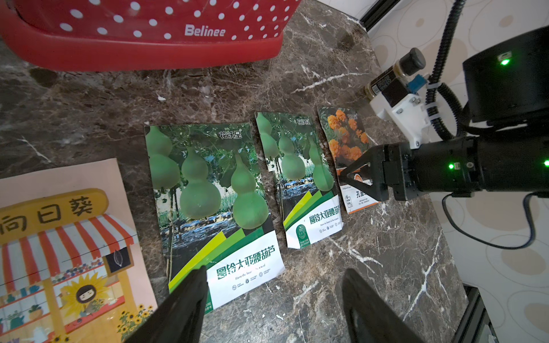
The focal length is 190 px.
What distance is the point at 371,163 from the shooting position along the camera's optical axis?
25.3 cm

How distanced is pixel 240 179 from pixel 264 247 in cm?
7.8

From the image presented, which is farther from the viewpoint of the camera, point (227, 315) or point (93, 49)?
point (227, 315)

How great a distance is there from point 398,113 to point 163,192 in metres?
0.291

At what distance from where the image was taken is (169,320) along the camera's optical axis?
0.065 meters

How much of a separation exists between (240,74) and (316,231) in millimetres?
227

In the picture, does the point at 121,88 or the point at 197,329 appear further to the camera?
the point at 121,88

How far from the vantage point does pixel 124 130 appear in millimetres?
182

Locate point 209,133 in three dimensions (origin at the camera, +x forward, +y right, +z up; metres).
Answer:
(0.221, -0.072, 0.041)

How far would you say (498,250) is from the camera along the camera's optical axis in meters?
0.436

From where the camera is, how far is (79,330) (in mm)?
134

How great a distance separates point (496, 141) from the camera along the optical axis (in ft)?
0.589

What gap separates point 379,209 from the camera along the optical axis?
351 millimetres

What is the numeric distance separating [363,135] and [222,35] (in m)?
0.300

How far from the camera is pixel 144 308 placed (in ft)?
0.508

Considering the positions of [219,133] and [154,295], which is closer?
[154,295]

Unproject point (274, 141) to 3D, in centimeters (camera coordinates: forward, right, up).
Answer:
(26.2, 0.3, 3.8)

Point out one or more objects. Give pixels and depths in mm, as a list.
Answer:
- green-gourd packet (208, 193): 204 mm
